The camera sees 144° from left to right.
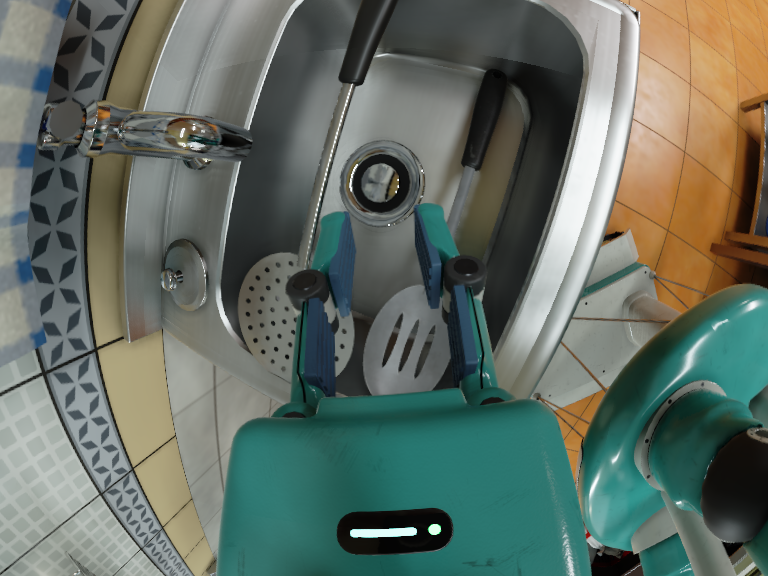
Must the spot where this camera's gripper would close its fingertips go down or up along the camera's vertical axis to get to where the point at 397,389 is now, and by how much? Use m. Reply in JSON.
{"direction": "down", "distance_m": 0.100}

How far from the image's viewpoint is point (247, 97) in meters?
0.189

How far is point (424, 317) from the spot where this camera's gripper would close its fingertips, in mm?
120

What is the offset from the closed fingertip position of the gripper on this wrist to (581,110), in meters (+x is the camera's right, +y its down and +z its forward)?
(0.120, -0.089, 0.001)

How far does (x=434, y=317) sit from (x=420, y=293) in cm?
2.2

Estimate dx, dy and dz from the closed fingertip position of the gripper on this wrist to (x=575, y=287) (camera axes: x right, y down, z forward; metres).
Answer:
(0.116, 0.018, 0.026)

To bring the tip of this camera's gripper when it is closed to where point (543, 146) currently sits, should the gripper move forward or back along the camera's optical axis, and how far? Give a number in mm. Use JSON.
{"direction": "forward", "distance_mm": 62}

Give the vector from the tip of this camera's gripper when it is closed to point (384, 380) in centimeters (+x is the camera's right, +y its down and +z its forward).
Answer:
(0.0, 9.2, 10.2)

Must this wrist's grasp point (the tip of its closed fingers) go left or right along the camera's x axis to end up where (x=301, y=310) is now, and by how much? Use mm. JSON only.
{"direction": "left", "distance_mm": 27}

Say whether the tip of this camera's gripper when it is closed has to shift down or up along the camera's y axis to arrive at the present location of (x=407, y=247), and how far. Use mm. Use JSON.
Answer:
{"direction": "up", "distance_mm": 23}

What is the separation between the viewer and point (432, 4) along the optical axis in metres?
0.165

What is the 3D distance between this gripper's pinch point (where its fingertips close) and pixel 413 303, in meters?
0.114

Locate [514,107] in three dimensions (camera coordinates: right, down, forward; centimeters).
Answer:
(12.9, -17.8, 24.7)

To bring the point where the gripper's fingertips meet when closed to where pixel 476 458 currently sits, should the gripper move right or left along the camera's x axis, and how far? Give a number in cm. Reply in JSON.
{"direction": "right", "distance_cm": 1.6}

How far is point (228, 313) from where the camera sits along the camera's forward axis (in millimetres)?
247

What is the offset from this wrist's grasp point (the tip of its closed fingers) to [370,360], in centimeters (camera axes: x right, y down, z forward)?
(-1.1, 7.5, 10.0)

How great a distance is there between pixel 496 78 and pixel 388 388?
0.979ft

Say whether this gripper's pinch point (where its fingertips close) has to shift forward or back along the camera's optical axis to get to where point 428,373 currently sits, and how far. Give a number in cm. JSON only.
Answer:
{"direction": "forward", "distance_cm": 9.9}

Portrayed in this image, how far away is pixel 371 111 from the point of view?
284mm
